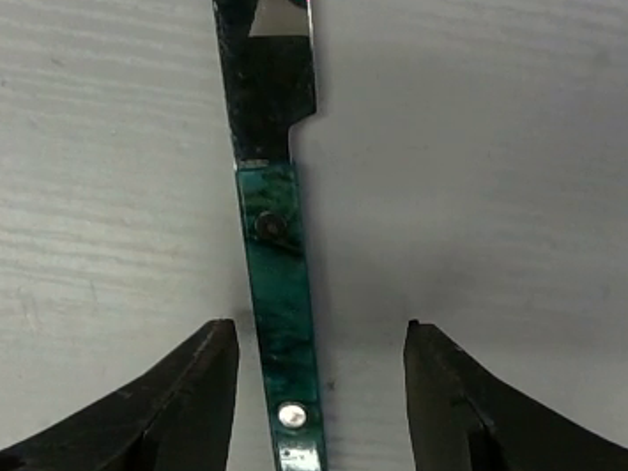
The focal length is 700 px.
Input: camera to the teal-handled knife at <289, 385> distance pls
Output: 15.5 centimetres
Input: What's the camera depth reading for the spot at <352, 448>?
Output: 16.8 centimetres
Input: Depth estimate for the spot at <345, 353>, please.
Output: 15.7 centimetres
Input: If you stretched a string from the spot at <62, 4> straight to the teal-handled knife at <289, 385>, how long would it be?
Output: 9.0 centimetres
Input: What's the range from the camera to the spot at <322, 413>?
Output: 16.3 centimetres
